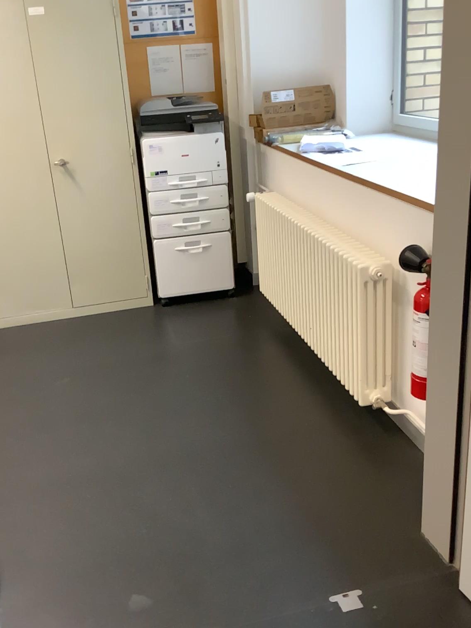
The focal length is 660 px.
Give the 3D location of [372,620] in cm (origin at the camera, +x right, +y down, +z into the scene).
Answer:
(37, 83, 186)

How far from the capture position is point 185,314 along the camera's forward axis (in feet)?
13.2

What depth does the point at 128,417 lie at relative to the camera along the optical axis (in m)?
2.94

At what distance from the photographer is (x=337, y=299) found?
2.79 meters

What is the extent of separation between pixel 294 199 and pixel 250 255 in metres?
0.83

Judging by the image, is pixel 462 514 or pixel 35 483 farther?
pixel 35 483

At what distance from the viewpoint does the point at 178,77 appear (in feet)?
13.9

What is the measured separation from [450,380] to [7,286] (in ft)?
9.54

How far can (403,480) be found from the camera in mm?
2404

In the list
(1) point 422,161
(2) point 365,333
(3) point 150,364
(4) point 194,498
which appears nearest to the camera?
(4) point 194,498

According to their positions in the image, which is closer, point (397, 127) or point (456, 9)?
point (456, 9)

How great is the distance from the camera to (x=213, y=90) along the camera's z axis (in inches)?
168

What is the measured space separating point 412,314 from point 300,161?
131 centimetres

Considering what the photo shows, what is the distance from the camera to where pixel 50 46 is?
11.6 ft

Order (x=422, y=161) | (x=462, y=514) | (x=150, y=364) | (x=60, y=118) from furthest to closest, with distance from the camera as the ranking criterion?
(x=60, y=118) > (x=150, y=364) > (x=422, y=161) > (x=462, y=514)

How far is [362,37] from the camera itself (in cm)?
377

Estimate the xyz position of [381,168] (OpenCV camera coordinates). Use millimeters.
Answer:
(642, -641, 2906)

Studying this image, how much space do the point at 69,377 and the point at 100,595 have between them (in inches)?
59.3

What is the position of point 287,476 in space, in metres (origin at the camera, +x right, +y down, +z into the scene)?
(0.19, 0.60, 2.47)

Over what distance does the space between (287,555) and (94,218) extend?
2466 millimetres

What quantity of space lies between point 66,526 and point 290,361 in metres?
1.44

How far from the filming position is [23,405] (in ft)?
10.1
